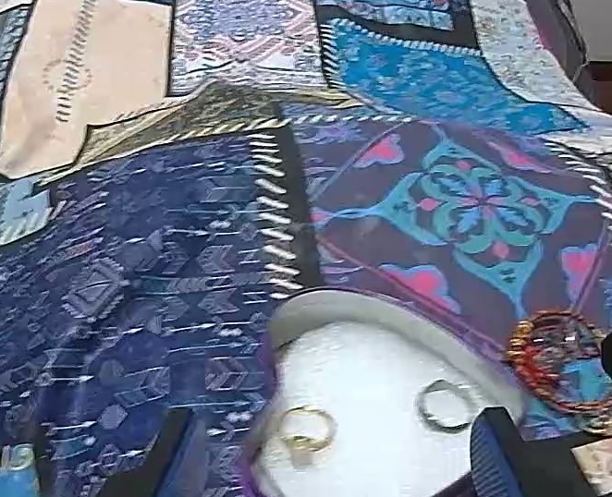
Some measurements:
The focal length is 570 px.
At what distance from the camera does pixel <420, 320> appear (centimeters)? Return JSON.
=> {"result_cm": 21.6}
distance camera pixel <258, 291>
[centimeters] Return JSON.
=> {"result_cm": 26.3}
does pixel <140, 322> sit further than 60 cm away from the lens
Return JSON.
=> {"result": false}
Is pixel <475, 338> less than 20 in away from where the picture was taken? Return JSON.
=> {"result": true}
